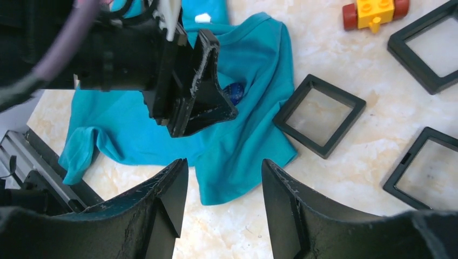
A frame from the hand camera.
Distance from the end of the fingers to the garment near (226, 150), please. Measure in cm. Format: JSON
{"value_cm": 12.8}

